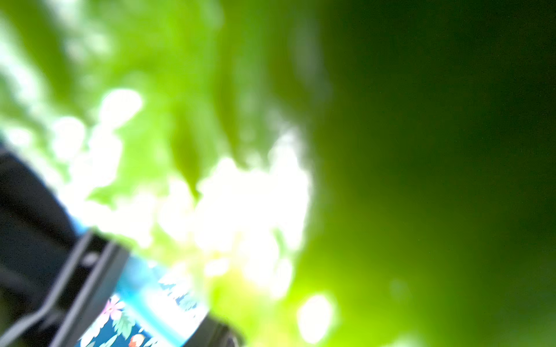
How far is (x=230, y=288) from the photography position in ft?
0.197

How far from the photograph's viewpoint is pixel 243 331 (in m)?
0.063

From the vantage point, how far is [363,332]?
53 mm

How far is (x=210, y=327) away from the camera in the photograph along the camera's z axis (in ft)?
0.214

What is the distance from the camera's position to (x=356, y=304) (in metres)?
0.051

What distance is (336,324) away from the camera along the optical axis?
5.4cm

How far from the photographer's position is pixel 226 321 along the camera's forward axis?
0.224 feet
